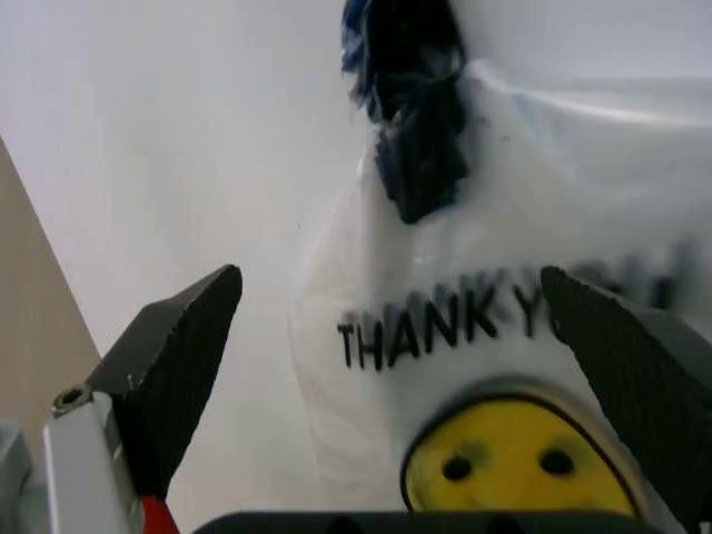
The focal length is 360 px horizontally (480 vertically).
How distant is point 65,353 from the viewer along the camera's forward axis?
1588 mm

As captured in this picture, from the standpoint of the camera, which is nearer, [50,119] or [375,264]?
[375,264]

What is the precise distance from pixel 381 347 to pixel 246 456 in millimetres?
307

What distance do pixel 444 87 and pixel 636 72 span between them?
7.6 centimetres

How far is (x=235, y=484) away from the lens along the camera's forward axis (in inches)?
19.79

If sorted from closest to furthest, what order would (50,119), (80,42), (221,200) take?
(221,200)
(80,42)
(50,119)

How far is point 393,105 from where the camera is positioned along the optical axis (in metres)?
0.181

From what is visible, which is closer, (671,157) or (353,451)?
(671,157)

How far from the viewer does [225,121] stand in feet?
0.973

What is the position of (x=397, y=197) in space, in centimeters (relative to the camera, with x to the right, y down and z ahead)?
(2.6, -3.0, 20.4)

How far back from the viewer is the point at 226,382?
1.402 feet

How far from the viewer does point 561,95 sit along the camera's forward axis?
0.156m

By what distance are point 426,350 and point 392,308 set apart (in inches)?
1.10

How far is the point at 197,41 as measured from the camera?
0.945 feet

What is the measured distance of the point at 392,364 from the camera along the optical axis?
0.230m

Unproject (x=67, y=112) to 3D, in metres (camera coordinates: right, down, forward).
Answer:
(-0.370, -0.152, 0.468)

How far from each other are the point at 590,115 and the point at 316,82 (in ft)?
0.507

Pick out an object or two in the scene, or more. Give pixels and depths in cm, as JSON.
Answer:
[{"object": "bag", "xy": [490, 366], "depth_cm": 20.1}]
